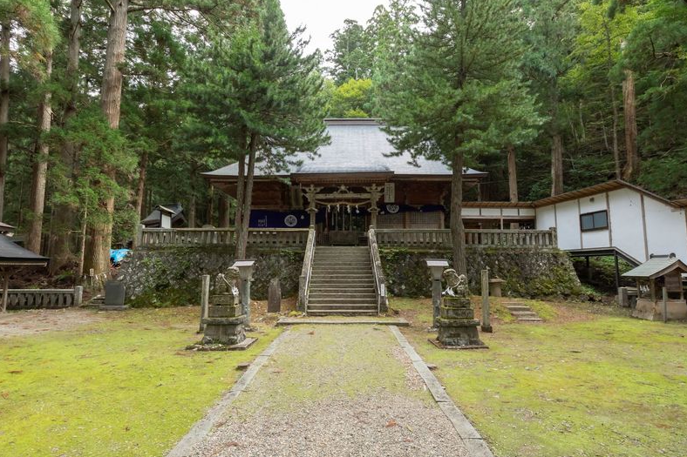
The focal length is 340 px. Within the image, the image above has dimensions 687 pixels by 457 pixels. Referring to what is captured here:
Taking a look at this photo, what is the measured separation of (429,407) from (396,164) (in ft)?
51.0

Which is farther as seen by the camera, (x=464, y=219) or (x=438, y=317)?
(x=464, y=219)

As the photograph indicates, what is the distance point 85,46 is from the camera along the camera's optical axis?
59.0 ft

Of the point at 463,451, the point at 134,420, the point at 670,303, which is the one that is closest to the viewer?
the point at 463,451

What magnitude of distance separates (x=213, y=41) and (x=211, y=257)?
8129 millimetres

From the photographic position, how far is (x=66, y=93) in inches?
524

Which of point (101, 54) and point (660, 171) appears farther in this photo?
point (101, 54)

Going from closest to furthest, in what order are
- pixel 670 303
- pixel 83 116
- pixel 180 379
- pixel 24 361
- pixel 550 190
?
pixel 180 379 < pixel 24 361 < pixel 670 303 < pixel 83 116 < pixel 550 190

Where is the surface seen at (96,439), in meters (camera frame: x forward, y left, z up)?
(3.23, 2.35, -2.01)

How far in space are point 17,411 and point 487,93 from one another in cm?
1146

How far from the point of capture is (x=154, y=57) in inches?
610

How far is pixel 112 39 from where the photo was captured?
14.0 m

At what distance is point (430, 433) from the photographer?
3289mm

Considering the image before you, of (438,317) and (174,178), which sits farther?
(174,178)

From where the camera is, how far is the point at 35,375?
5.18 metres

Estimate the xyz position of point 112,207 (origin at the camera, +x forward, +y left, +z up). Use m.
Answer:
(13.17, 9.00, 0.81)

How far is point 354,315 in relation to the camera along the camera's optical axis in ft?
34.2

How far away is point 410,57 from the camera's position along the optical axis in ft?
36.9

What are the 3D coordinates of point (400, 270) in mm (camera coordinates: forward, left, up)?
(13547, -2280, -1675)

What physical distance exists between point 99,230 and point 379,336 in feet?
40.3

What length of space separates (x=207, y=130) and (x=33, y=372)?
7.87m

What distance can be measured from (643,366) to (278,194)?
50.7 feet

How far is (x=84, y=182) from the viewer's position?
11546 mm
